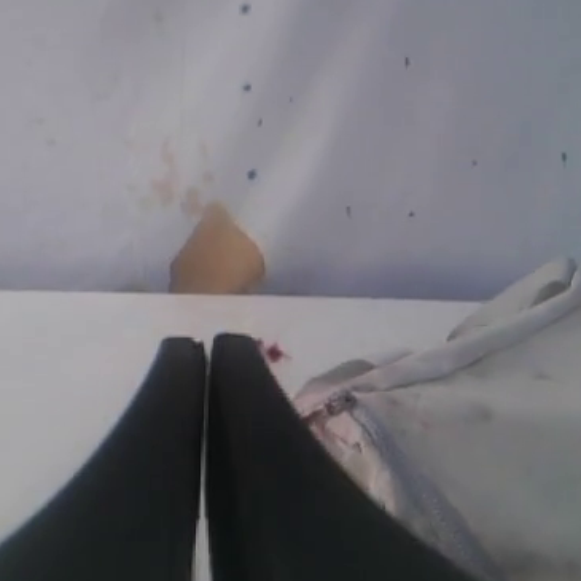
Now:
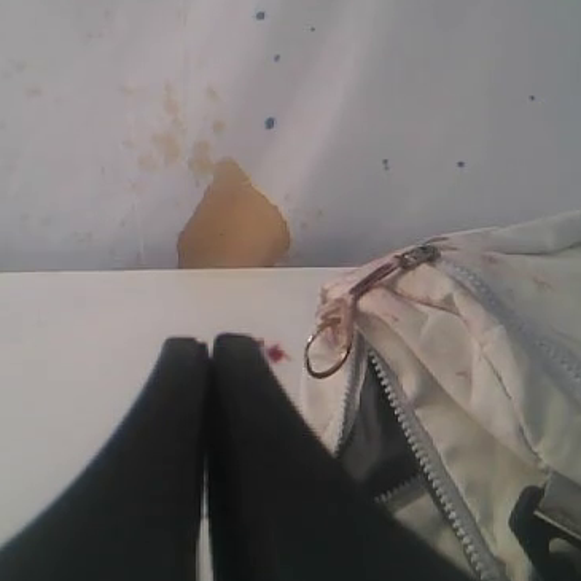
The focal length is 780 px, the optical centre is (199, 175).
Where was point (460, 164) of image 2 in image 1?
[411, 214]
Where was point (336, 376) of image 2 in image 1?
hidden
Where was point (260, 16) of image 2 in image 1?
[246, 88]
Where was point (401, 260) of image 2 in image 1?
[329, 407]
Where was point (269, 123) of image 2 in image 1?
[251, 174]
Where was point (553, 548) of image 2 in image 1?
out of view
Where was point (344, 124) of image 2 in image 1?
[315, 179]
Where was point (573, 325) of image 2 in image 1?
[444, 461]
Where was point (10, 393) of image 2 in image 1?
[33, 422]
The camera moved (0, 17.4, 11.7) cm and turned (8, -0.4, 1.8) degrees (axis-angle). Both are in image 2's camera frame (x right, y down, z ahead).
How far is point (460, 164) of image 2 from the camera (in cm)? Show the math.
Match in image 1: (411, 214)
Lens distortion: small
Without the rotation = (411, 214) rotated by (-8, 0.4, -1.8) degrees = (423, 318)
Shift in y = 318 − 164 = 154 px
Pixels from centre = 318 − 175 = 143 px
Depth = (focal length × move down − pixels from centre × move ahead) / shift = (780 × 17.4 − 143 × 11.7) / 154 = (13572 − 1673.1) / 154 = 11898.9 / 154 = 77.3 cm
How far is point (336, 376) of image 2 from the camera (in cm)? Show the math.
Match in image 1: hidden, so can't triangulate
Depth by eye ≈ 39.6 cm
